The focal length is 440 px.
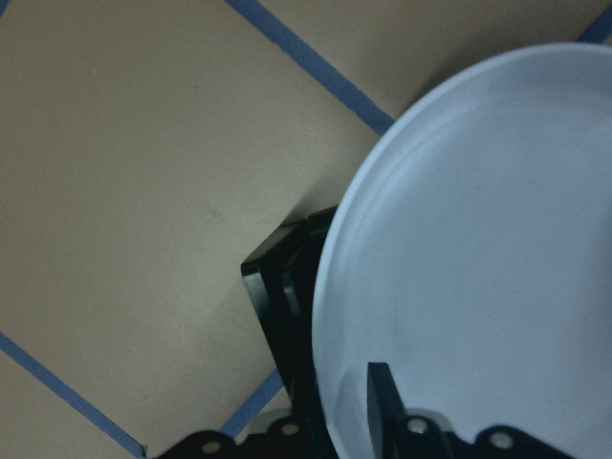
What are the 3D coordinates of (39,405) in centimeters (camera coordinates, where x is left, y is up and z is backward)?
(16.3, -10.6, -26.8)

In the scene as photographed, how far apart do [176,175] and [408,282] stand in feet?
0.422

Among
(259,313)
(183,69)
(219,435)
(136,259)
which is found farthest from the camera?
(136,259)

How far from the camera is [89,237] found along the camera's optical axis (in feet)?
0.794

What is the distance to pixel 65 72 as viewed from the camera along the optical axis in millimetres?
225

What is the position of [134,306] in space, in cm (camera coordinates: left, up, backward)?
(9.7, -4.2, -24.8)

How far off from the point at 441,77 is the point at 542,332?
0.415ft

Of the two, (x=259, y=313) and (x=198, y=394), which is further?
(x=198, y=394)

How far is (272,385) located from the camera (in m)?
0.249

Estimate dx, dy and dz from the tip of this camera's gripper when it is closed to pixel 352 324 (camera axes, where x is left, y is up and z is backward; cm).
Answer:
(-0.5, 2.0, -2.0)

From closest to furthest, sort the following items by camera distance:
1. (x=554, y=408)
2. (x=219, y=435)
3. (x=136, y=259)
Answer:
(x=219, y=435), (x=554, y=408), (x=136, y=259)

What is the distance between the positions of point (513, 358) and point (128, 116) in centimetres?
22.1

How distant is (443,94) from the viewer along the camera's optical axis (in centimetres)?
15.1

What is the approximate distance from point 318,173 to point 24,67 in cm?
16.1

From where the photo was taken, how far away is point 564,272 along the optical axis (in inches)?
7.79

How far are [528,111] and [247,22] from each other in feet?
0.433

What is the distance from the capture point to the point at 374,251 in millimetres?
182

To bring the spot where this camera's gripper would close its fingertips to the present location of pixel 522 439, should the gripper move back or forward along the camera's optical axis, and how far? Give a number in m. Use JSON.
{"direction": "back", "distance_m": 0.056}

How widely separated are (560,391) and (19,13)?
0.317 m

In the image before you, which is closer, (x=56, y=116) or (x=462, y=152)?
(x=462, y=152)

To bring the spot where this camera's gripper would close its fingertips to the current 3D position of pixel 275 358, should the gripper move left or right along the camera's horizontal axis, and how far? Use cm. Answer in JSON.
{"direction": "left", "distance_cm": 2.5}

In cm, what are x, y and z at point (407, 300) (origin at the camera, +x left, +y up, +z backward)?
(-4.3, -3.0, -19.3)

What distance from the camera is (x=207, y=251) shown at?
23.6 centimetres

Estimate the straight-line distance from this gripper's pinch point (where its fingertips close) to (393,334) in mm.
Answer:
41

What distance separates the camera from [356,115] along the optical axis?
0.214 metres

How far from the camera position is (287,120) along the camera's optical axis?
21.8 cm

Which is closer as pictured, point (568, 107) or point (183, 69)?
point (568, 107)
